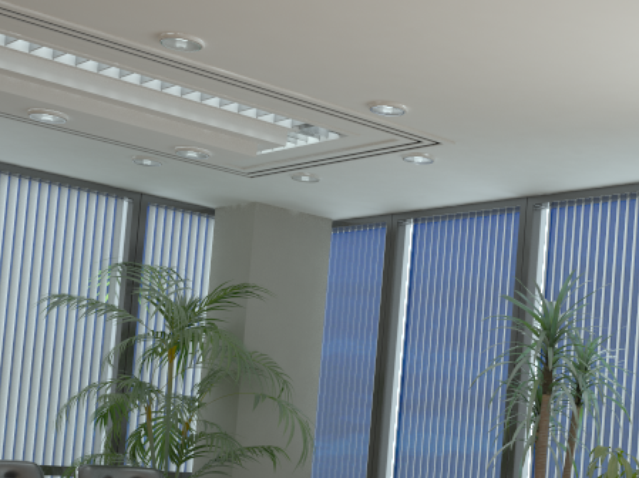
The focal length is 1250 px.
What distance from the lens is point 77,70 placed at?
716cm

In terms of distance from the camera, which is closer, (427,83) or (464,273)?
(427,83)

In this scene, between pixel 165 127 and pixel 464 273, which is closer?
pixel 165 127

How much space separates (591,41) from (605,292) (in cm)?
327

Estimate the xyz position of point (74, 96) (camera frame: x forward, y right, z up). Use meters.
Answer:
(7.27, -1.33, 0.77)

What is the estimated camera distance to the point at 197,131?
7.73 m

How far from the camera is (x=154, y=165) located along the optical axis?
934 cm

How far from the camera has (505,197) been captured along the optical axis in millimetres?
9307

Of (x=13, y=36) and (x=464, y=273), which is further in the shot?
(x=464, y=273)

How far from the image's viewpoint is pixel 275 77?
6.87m

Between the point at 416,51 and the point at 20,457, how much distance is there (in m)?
5.34

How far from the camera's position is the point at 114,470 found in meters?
8.72

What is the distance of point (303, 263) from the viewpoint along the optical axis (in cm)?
1074

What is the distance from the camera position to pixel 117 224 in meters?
10.6

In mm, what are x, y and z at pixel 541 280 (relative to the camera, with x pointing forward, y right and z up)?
(9156, 1632, -303)

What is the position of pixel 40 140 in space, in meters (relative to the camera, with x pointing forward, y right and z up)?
(9.01, -1.89, 0.66)

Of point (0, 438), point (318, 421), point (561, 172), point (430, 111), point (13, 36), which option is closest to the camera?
point (13, 36)

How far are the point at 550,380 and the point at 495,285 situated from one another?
1933 millimetres

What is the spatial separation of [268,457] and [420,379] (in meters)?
1.46

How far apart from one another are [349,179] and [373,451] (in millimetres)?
2314

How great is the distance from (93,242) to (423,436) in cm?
310

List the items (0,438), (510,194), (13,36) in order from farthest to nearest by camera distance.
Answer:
(0,438) → (510,194) → (13,36)

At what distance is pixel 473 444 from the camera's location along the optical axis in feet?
30.7
